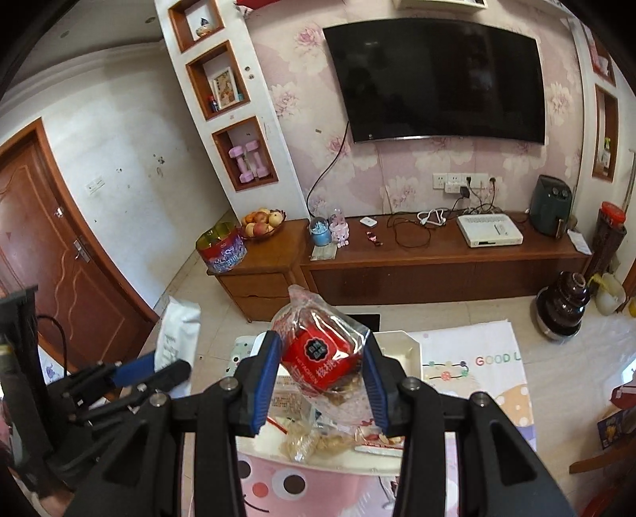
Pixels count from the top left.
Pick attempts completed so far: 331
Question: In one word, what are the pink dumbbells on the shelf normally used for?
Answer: Exercise

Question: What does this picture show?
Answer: A black gripper holds a clear plastic package with a red label above a low table in a living room, with a television on the wall and a wooden door to the left.

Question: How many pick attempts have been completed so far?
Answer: 331 pick attempts

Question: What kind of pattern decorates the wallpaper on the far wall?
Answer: Large pale flowers

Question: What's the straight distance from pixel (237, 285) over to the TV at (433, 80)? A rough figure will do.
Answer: About 1.41 m.

